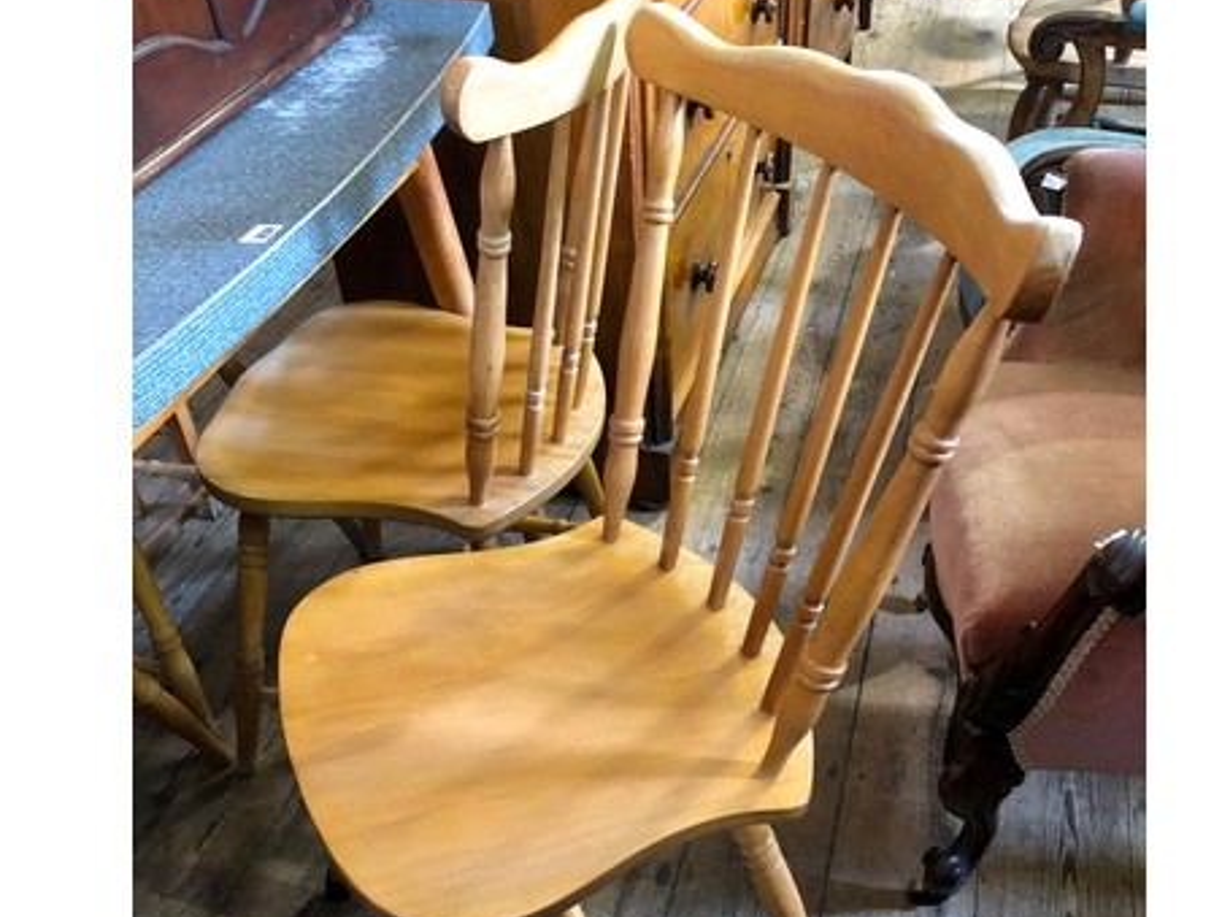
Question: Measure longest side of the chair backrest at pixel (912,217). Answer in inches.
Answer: 18.1 in

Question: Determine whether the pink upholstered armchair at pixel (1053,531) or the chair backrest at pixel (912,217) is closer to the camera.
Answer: The chair backrest

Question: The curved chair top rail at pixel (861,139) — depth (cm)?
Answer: 109.5 cm

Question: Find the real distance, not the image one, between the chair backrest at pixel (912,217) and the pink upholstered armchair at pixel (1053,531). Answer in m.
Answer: 0.445 m

